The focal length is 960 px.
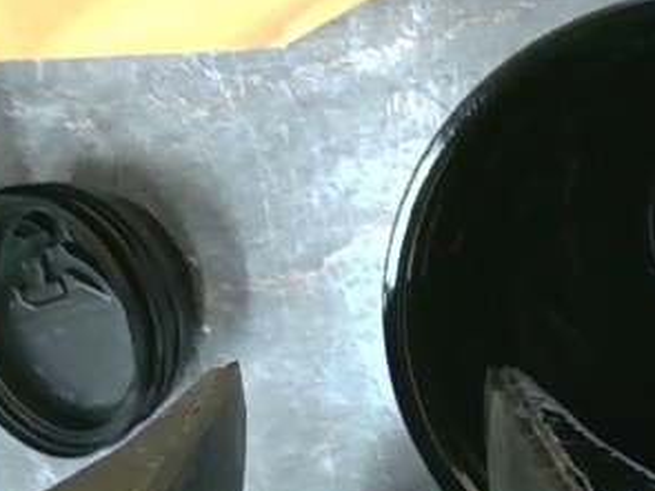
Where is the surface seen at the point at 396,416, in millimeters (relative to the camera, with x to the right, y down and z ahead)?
(22, 55, 307)

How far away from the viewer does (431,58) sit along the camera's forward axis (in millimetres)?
277

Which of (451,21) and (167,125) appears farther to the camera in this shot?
(167,125)

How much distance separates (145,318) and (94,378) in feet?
0.156

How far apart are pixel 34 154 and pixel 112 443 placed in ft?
0.359

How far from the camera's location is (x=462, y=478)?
0.148m

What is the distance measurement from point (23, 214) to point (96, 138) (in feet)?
0.120

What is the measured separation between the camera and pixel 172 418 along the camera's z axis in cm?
11.9

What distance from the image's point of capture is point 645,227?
0.210m

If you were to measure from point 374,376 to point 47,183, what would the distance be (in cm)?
12.4

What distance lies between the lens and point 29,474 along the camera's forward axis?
39.2 centimetres

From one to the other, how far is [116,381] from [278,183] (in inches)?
3.53

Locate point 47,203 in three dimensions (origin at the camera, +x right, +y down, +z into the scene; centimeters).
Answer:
(-8.8, -1.3, 30.9)

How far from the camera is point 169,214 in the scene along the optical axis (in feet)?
1.087

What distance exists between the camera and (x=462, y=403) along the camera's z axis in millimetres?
156

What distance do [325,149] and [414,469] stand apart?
106 mm

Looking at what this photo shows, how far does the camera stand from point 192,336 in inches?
12.81

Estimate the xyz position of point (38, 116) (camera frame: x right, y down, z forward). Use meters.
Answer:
(-0.103, -0.046, 0.350)

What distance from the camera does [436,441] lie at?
0.150m
